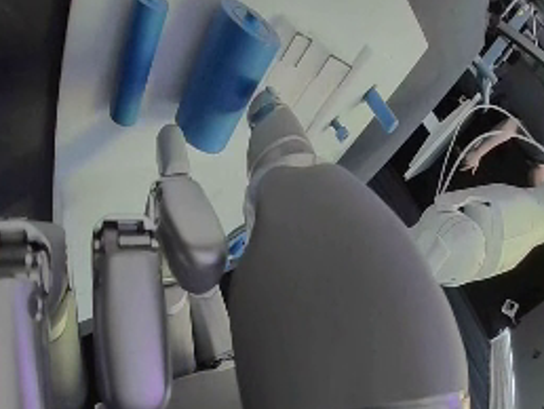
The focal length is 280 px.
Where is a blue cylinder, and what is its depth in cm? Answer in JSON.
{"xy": [237, 49], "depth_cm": 11.5}
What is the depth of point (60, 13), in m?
0.087
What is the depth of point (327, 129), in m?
0.292
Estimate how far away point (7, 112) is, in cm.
9.8
